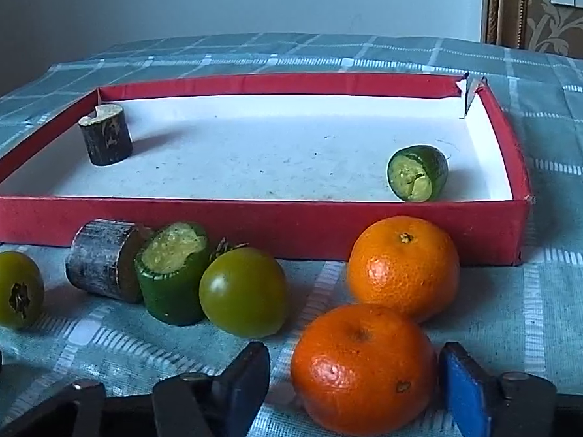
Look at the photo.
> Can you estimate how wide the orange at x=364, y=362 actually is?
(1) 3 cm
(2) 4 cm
(2)
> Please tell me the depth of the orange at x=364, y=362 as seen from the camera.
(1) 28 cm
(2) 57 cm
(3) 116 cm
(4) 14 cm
(4)
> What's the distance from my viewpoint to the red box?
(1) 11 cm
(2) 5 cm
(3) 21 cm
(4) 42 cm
(3)
